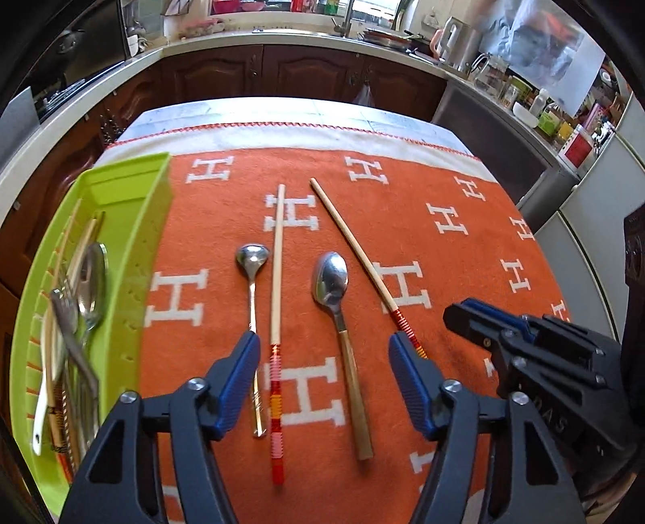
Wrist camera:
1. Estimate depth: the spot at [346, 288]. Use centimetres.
17.0
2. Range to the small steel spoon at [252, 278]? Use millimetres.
169
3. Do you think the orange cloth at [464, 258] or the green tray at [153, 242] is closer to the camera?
green tray
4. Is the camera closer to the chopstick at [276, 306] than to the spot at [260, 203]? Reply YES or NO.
YES
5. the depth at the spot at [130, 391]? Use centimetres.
6.2
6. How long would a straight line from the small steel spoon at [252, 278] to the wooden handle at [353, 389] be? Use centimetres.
10.0
